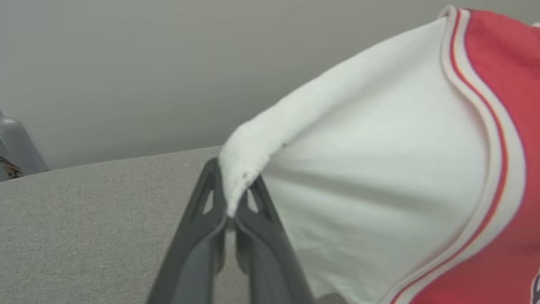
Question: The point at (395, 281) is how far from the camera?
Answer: approximately 0.154 meters

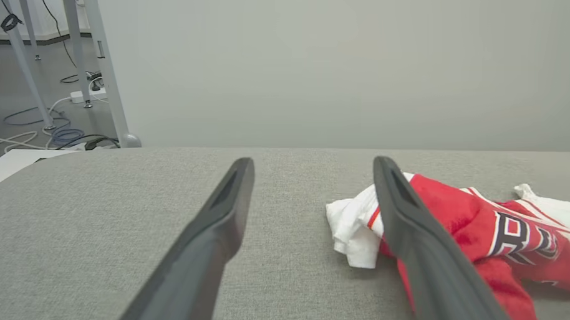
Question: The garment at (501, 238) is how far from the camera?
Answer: approximately 0.198 meters

